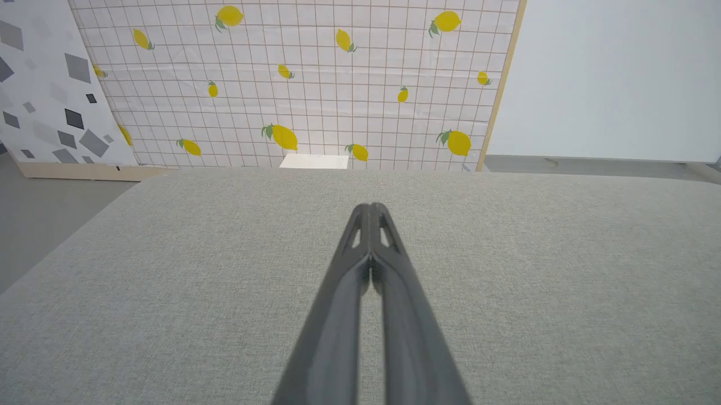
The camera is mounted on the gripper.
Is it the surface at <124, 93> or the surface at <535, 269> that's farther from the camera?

The surface at <124, 93>

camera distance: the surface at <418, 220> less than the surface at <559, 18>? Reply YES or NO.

YES

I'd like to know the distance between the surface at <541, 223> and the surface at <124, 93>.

Approx. 46.3 inches

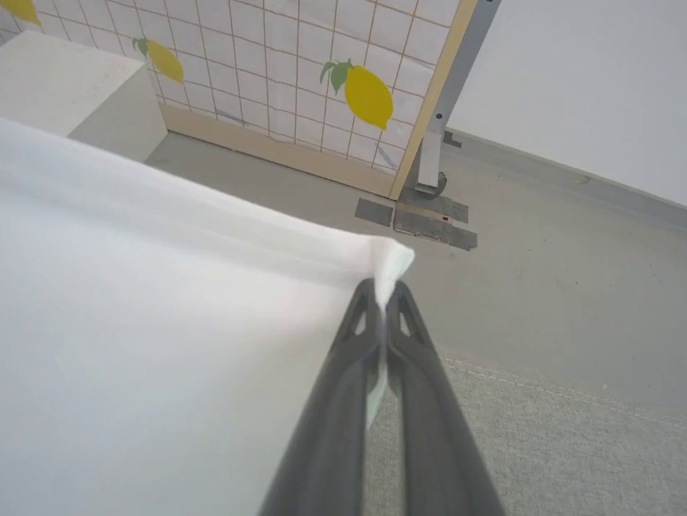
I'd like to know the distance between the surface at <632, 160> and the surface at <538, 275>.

Approx. 12.6 inches

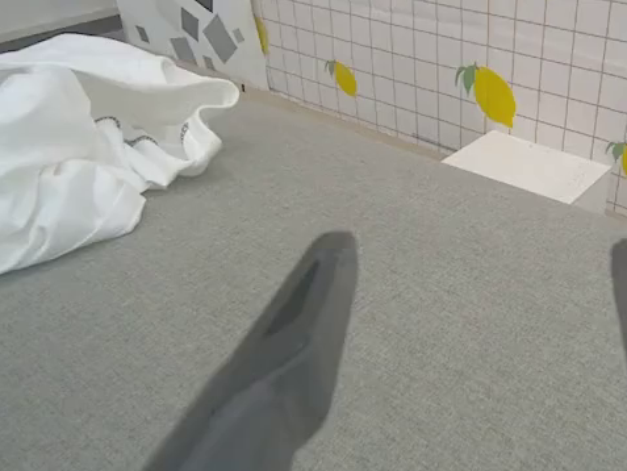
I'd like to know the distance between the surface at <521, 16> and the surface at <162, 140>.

Approx. 24.5 inches

